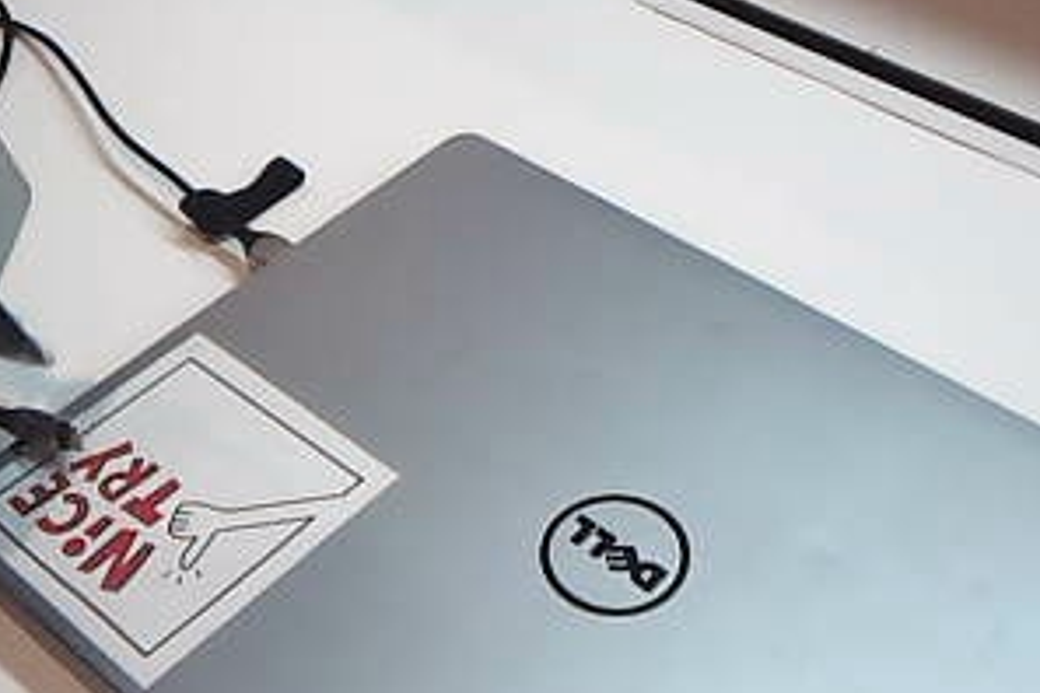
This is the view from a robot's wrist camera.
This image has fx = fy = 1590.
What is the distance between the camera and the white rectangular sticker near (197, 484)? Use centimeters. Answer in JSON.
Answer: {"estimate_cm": 45.3}
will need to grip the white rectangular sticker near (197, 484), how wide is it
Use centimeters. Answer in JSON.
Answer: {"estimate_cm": 8.8}
